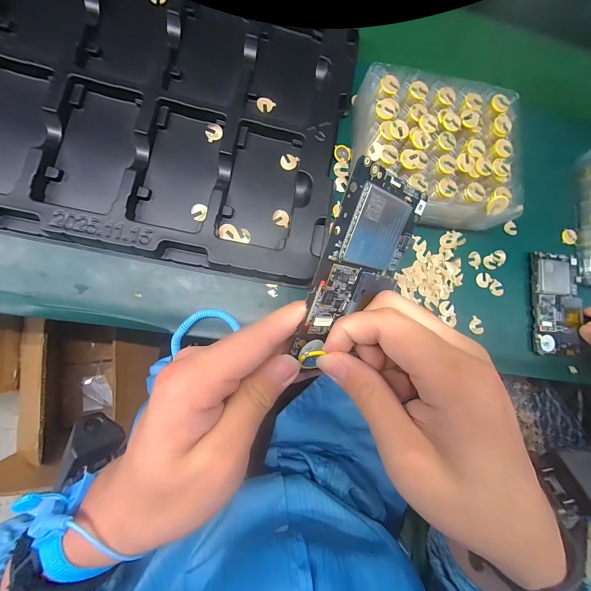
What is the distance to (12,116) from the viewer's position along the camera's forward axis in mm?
278

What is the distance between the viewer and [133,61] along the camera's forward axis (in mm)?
286

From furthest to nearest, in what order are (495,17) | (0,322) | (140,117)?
(495,17), (0,322), (140,117)

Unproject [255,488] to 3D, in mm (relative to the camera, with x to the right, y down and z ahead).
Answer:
(-41, 197, 274)

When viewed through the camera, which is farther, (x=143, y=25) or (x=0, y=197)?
(x=143, y=25)

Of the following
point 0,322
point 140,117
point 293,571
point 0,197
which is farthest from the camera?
point 0,322

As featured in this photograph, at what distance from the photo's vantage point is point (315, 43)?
1.030 feet

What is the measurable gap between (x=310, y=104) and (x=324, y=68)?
0.045m

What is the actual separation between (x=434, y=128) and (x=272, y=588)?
40.2 centimetres

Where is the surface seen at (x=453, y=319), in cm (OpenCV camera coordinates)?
(18.3, 2.8, 31.1)

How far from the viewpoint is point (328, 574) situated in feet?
0.613

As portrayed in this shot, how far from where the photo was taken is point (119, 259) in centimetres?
26.9

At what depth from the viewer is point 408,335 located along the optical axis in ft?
0.429

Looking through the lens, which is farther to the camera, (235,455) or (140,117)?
(140,117)

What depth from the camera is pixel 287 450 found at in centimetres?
34.6

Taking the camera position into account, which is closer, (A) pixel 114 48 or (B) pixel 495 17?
(A) pixel 114 48

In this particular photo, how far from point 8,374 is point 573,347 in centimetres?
101.2

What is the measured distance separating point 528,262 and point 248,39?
0.422 meters

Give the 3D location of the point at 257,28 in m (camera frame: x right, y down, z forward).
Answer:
(-0.044, -0.309, 0.310)

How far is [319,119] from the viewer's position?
0.995 ft

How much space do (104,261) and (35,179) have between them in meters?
0.091

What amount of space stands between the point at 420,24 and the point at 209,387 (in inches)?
68.56

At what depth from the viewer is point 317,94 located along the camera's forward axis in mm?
308
